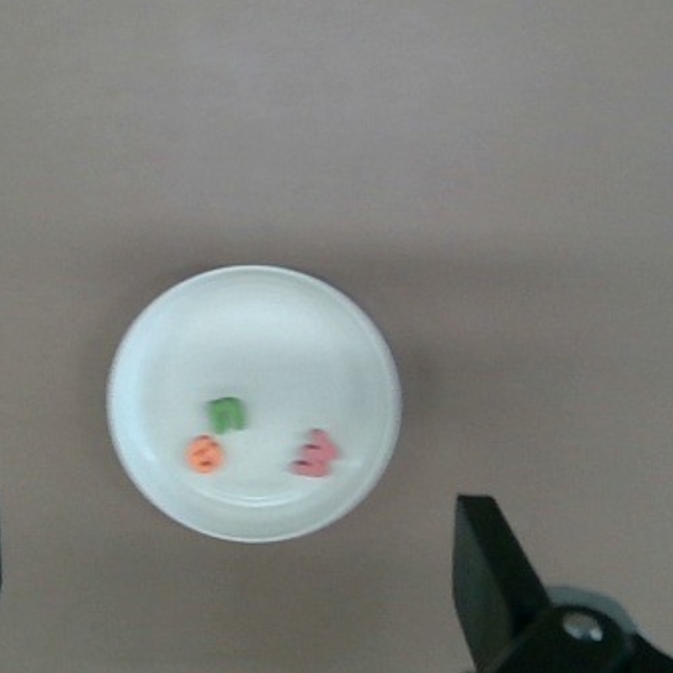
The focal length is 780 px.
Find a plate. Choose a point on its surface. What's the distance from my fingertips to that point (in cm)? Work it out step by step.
Where the fingertips would meet: at (233, 510), depth ≈ 16.4 cm
Plate: at (254, 384), depth ≈ 55.5 cm
Ahead = object depth - fingertip depth = 55.5 - 16.4 = 39.1 cm
Right of the fingertips ≈ -1.1 cm
Down from the fingertips ≈ 5.2 cm
Straight-line distance = sqrt(ahead^2 + right^2 + down^2) = sqrt(39.1^2 + (-1.1)^2 + 5.2^2) = 39.5 cm
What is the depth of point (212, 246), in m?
0.548
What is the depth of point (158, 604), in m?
0.576
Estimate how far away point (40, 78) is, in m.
0.539
